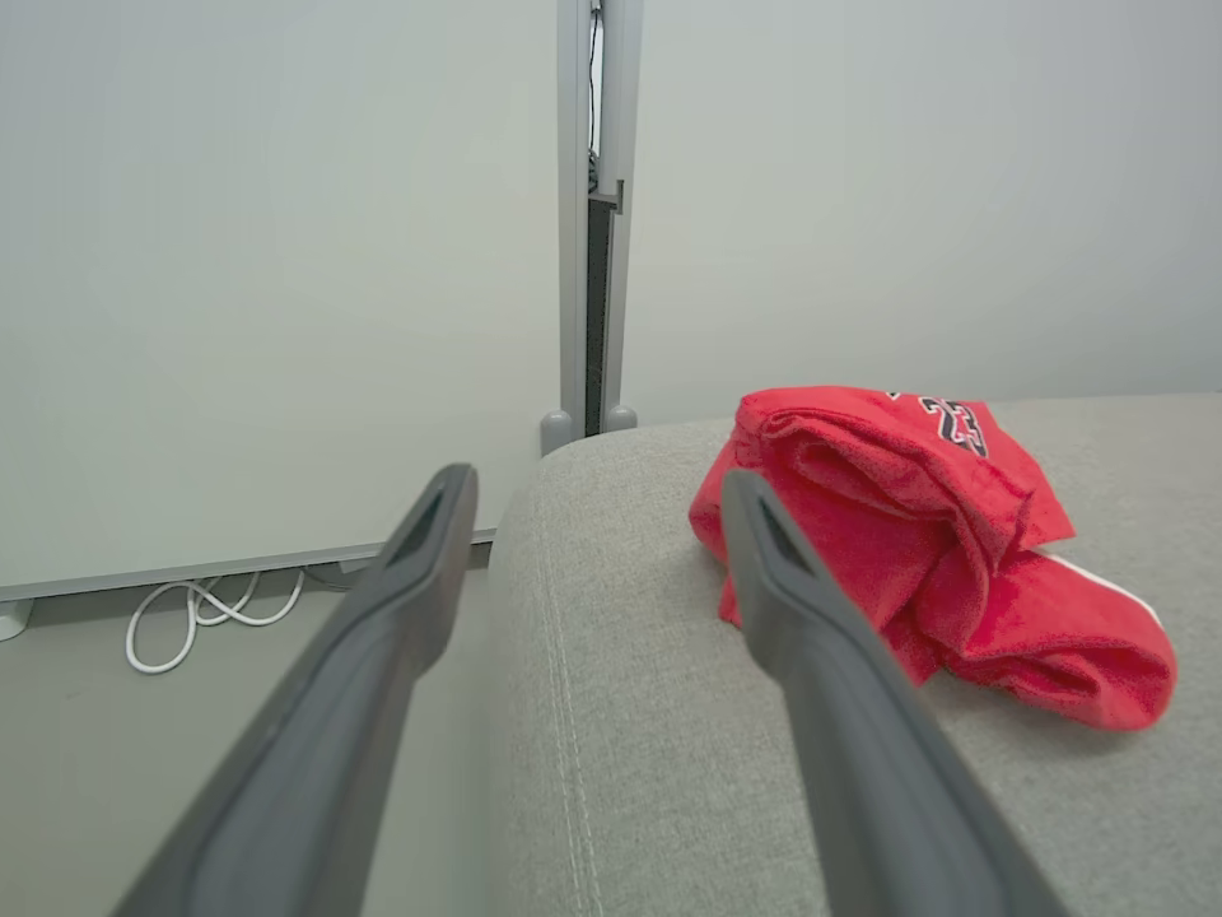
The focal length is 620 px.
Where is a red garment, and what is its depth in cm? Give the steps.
Position in the image: (918, 498)
Edge pixels: (739, 411), (1173, 683)
Size in pixels = √((1173 − 739)² + (683 − 411)²) = 512 px
Real size ≈ 18.2 cm
Distance = focal length × real size ÷ size in pixels = 620 × 18.2 ÷ 512 = 22.0 cm
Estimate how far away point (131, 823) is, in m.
0.550
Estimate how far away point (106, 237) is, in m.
0.558
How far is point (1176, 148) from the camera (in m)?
0.739
